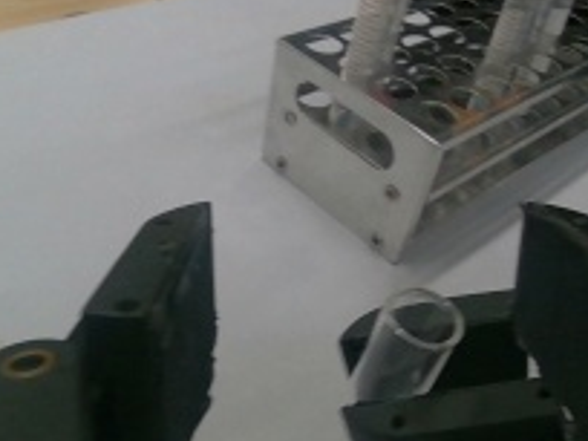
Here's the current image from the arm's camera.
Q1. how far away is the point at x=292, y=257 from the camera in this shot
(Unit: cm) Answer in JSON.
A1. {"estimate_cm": 29.9}

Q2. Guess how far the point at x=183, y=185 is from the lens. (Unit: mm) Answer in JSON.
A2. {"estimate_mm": 326}

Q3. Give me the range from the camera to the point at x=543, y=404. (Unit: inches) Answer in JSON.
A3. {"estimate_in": 4.2}

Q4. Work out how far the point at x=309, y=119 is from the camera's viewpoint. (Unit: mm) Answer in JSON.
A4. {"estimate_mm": 308}

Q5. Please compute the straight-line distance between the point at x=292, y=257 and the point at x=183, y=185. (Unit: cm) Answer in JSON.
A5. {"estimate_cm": 7.3}

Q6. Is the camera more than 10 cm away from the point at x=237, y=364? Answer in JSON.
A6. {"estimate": true}

